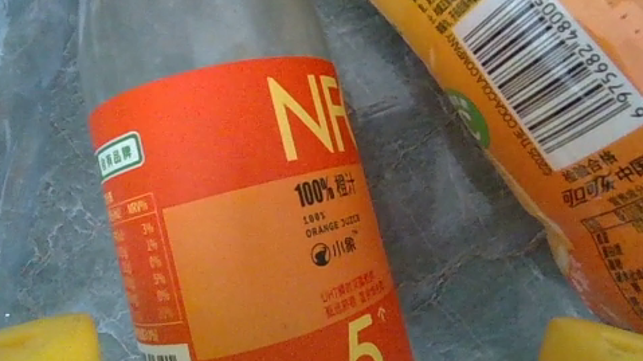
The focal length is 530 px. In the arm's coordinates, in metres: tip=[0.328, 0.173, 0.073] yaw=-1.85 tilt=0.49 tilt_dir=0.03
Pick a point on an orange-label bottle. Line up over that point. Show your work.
Orange-label bottle: pixel (246, 228)
Where the gripper would land: (320, 340)
Offset right in the picture ≈ -0.013 m
Offset up in the picture ≈ 0.020 m
Picture right, in the arm's axes = (cos(yaw), sin(yaw)) = (cos(-1.85), sin(-1.85)) = (-0.276, -0.961)
Picture up, in the arm's axes = (-sin(yaw), cos(yaw)) = (0.961, -0.276)
Move = offset right × picture right + offset up × picture up = -0.013 × (-0.276, -0.961) + 0.020 × (0.961, -0.276) = (0.023, 0.007) m
New position = tip + move = (0.328, 0.173) + (0.023, 0.007) = (0.351, 0.180) m
Distance to move = √(0.023² + 0.007²) = 0.024 m
Lined up to begin with (within 0.02 m)? 0.024 ≥ 0.02, so no
